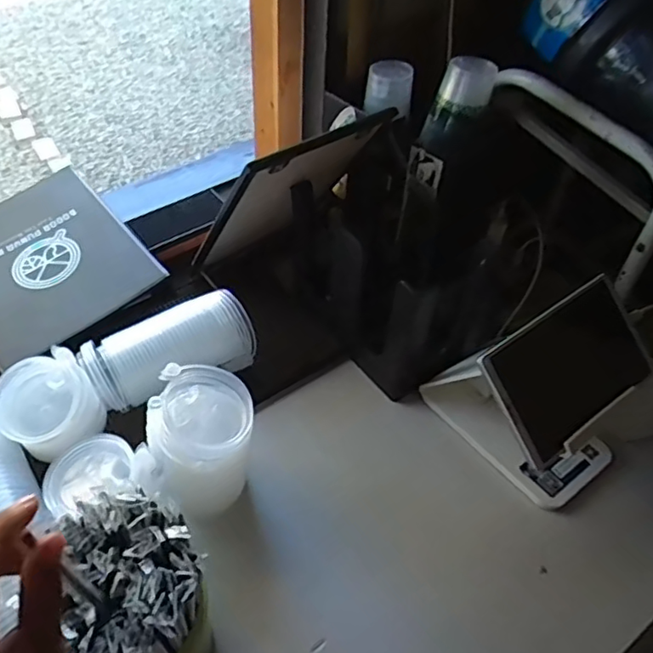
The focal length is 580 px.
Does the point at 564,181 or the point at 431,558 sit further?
the point at 564,181

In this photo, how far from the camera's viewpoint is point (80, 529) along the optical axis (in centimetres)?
40.4

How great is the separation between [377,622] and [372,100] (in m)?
0.628

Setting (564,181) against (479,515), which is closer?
(479,515)

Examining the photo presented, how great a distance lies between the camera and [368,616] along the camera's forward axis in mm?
628

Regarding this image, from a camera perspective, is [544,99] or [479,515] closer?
[479,515]

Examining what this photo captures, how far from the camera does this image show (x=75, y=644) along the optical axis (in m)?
0.358

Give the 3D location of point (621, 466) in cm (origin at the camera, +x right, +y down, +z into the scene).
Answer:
(32.6, 15.6, 69.9)

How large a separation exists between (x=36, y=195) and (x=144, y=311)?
0.281 meters

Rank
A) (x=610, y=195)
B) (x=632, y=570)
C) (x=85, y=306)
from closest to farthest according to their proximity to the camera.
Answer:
(x=632, y=570), (x=85, y=306), (x=610, y=195)

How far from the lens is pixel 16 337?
691 mm

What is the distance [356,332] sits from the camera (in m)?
0.741

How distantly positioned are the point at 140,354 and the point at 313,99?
44.8cm

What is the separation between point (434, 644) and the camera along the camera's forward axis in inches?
24.05

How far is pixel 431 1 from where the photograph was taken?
77.3cm

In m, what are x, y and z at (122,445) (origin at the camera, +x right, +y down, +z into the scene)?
(-0.205, 0.119, 0.564)

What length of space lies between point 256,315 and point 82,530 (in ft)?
1.676

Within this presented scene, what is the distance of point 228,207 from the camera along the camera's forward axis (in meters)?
0.677

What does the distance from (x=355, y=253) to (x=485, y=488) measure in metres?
0.300

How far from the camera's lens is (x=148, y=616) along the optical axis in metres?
0.368

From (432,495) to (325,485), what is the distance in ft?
0.391

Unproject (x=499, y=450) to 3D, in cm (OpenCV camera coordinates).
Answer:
(19.4, 14.1, 69.7)

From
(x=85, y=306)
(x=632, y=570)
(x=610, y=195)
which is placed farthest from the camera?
(x=610, y=195)
